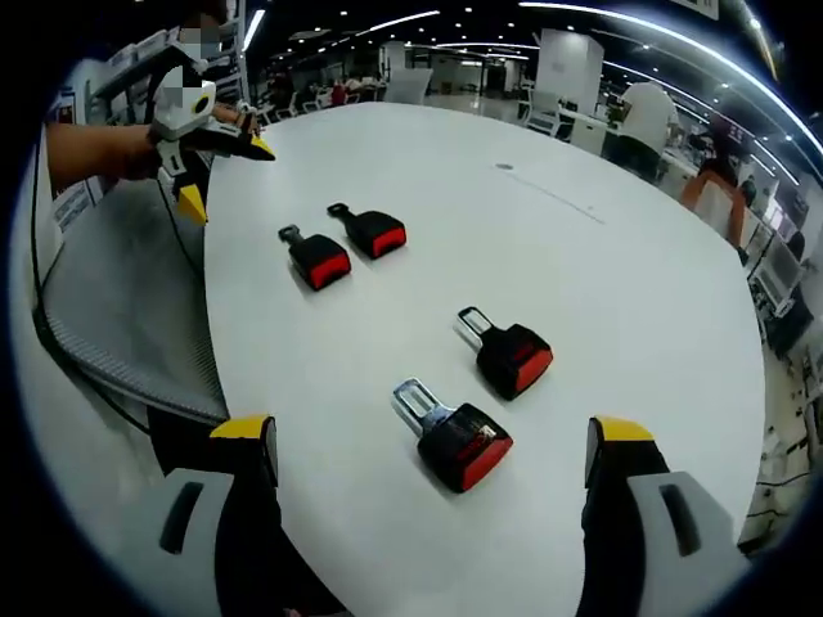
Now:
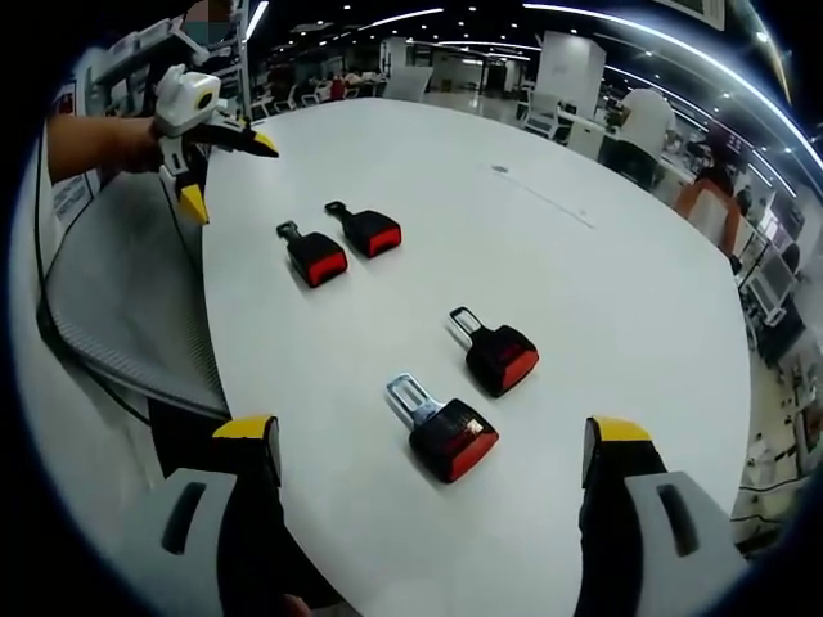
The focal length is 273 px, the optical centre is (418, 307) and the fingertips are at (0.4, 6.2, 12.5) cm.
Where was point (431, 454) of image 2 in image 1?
[442, 462]
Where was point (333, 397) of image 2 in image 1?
[338, 402]
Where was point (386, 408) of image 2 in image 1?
[393, 414]
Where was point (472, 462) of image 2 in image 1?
[485, 470]
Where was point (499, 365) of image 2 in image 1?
[512, 366]
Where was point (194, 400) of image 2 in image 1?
[195, 408]
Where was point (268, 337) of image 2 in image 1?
[270, 342]
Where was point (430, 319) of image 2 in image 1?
[437, 320]
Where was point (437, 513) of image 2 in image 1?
[448, 523]
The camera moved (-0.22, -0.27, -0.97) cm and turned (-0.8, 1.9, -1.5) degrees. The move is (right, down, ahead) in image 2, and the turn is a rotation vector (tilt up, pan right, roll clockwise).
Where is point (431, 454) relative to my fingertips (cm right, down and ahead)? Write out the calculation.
In image 1: (442, 462)
Lens distortion: too large to triangulate
Depth by eye ~ 16.0 cm
Right of the camera ~ 0.9 cm
Down from the camera ~ 9.6 cm
Offset = (right, down, depth) - fingertips = (0.9, 9.6, 16.0) - (0.4, 6.2, 12.5) = (0.5, 3.4, 3.5) cm
Between the fingers? no
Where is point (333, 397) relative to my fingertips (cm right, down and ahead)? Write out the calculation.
In image 1: (338, 402)
Lens distortion: small
Corrected for the turn = (338, 402) rotated by (0.8, -1.9, 1.5) degrees = (326, 396)
Disparity in x = 326 - 333 = -7 px, too small to triangulate
Depth by eye ~ 20.3 cm
Right of the camera ~ -6.8 cm
Down from the camera ~ 7.2 cm
Offset = (right, down, depth) - fingertips = (-6.8, 7.2, 20.3) - (0.4, 6.2, 12.5) = (-7.2, 1.0, 7.8) cm
Between the fingers? no
